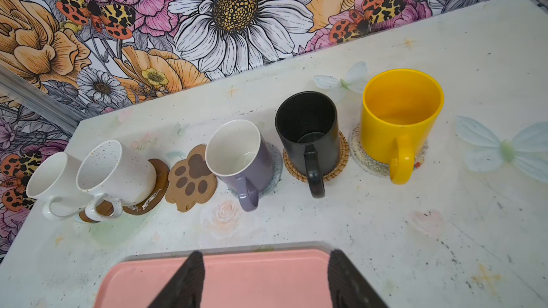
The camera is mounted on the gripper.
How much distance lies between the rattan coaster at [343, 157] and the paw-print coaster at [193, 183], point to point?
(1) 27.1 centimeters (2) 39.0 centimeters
1
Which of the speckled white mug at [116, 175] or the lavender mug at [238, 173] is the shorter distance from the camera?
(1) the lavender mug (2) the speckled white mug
1
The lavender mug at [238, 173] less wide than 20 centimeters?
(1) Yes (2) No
1
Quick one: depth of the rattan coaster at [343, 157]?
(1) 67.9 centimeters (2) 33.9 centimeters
2
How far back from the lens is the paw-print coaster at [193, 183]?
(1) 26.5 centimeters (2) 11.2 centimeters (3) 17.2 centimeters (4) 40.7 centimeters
4
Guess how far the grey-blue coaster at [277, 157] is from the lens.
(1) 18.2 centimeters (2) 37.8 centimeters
2
